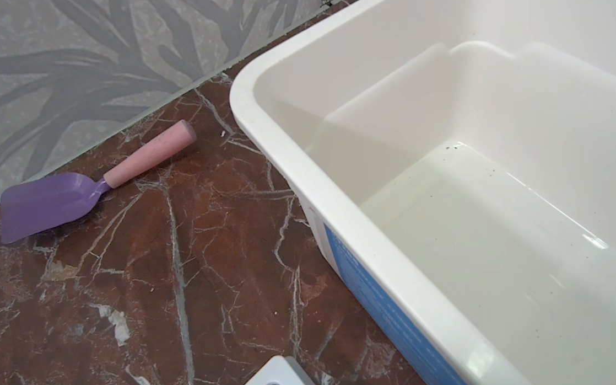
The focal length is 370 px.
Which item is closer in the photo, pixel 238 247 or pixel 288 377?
pixel 288 377

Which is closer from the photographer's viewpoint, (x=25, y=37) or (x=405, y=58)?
(x=405, y=58)

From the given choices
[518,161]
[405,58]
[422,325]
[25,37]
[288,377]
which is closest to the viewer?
[422,325]

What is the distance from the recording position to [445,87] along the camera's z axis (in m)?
0.325

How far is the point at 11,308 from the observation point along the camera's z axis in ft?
1.176

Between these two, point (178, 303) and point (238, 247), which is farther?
point (238, 247)

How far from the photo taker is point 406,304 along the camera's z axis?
0.128 meters

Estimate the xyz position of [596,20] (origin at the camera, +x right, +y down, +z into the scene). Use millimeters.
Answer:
(187, -104, 229)

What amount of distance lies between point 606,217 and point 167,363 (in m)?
0.368

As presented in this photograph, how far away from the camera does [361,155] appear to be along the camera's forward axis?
0.306m

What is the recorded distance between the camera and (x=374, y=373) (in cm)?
27.6

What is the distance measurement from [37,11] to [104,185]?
0.657 ft

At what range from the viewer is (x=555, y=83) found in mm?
269

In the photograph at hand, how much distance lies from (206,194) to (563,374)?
0.342 meters

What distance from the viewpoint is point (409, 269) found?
0.134m

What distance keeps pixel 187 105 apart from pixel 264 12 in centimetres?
21.4

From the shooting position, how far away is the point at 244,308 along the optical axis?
321 millimetres

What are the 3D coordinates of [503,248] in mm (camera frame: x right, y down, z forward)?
(168, 45, 308)

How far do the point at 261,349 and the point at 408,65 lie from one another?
0.779ft

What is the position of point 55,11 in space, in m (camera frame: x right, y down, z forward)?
(-0.285, -0.192, 0.445)

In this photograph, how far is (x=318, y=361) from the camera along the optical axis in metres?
0.287

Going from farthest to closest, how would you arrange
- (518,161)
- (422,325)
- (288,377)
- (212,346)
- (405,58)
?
(518,161) > (212,346) > (405,58) > (288,377) > (422,325)

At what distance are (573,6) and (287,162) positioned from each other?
0.222 m
